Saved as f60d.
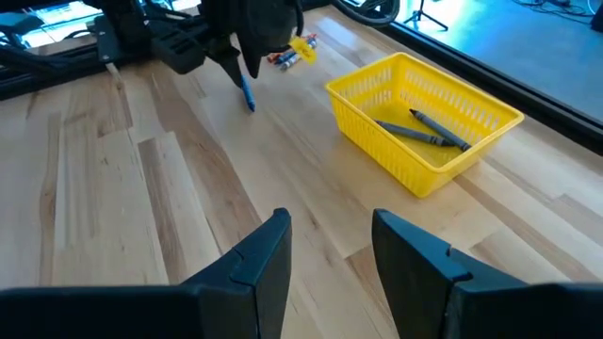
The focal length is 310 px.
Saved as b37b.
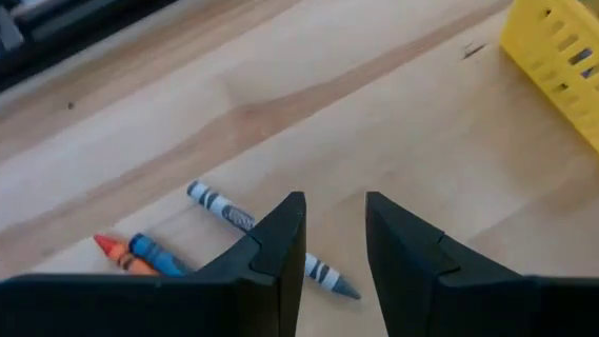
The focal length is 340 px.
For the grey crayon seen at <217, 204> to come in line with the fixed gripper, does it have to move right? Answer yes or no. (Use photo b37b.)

yes

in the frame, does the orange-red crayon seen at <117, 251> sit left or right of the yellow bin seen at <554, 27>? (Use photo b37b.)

left

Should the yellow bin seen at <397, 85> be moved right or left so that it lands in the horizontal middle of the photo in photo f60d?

left

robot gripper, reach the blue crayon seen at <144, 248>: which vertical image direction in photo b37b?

down

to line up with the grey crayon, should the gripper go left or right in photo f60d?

right

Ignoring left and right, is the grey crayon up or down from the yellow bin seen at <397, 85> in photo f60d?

down

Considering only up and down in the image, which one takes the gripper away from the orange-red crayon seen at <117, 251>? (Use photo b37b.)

up

